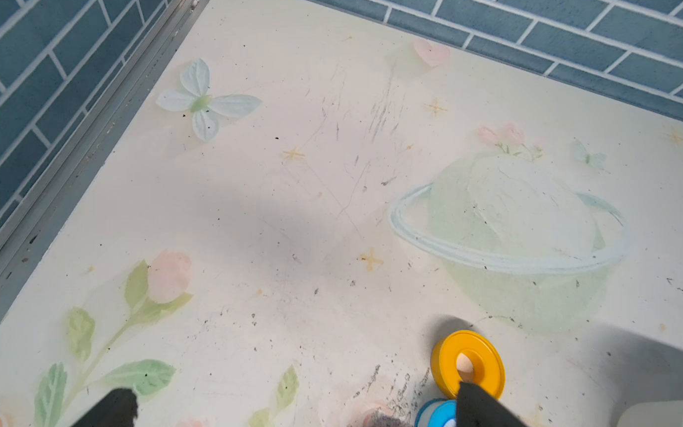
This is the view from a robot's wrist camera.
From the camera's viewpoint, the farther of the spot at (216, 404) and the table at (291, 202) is the table at (291, 202).
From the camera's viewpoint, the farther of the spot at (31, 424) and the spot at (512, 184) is the spot at (512, 184).
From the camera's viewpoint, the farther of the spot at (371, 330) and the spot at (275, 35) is the spot at (275, 35).
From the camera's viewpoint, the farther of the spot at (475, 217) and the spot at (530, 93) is the spot at (530, 93).
